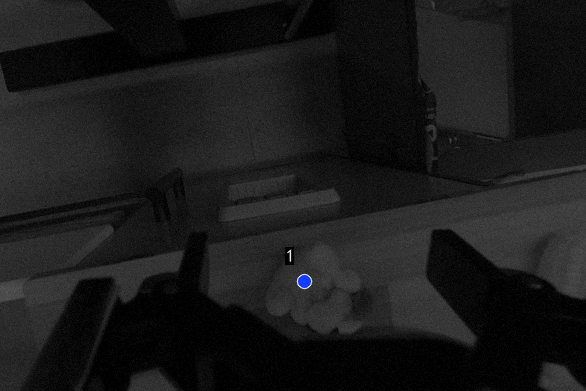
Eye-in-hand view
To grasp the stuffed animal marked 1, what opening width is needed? 4.4 cm
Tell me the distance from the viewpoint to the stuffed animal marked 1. 21.3 cm
